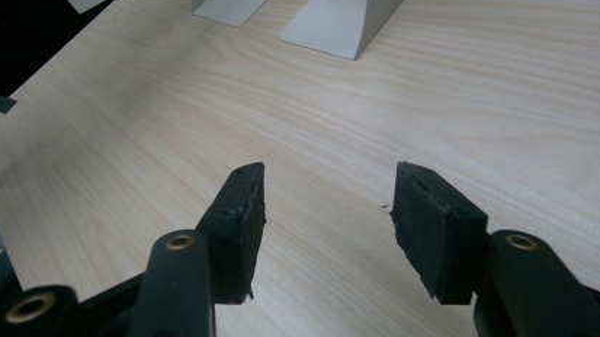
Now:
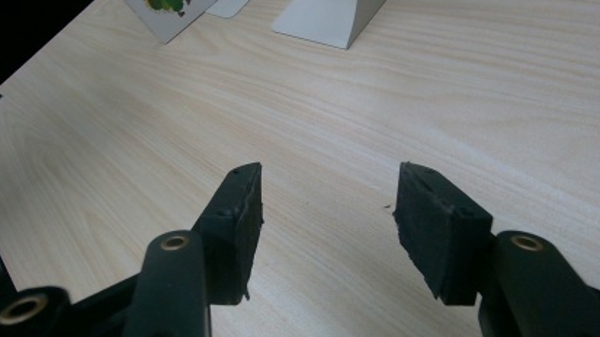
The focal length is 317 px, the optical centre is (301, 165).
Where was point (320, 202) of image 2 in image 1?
[326, 218]
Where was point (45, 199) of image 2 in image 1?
[55, 206]
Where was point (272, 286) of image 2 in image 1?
[276, 303]
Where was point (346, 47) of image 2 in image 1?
[354, 58]
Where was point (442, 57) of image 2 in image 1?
[452, 70]
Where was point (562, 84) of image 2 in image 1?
[578, 100]
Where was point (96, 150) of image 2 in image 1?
[105, 158]
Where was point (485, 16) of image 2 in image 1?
[498, 28]
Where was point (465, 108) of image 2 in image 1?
[476, 123]
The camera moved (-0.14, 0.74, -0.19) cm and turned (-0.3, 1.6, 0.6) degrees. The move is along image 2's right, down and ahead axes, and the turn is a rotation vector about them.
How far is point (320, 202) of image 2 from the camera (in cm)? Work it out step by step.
Same point in image 1: (326, 218)
Lens distortion: small
With the camera's turn undone = (326, 218) rotated by (0.3, -1.6, -0.6) degrees = (318, 216)
Parallax in y = 216 - 202 = 14 px
Pixels from centre = 216 - 165 = 51 px
Depth = (focal length * move down - pixels from centre * move ahead) / parallax = (317 * 0.74 - 51 * (-0.19)) / 14 = (234.58 - (-9.69)) / 14 = 244.27 / 14 = 17.4 cm
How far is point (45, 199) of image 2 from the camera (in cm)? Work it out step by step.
Same point in image 1: (55, 206)
Lens distortion: small
With the camera's turn undone = (55, 206) rotated by (0.3, -1.6, -0.6) degrees = (41, 208)
Parallax in y = 208 - 199 = 9 px, too small to triangulate
Depth: about 26.5 cm
